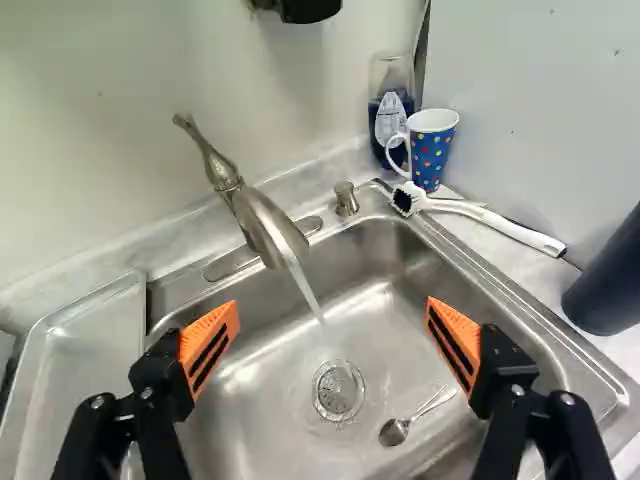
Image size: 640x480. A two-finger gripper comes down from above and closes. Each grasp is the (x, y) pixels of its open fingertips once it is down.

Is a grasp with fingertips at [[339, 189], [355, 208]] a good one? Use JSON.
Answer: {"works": true}

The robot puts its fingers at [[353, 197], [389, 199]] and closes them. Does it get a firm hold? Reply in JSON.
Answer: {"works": false, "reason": "finger_hits_object"}

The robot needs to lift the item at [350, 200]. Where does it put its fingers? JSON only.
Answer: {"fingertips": [[329, 198], [363, 201]]}

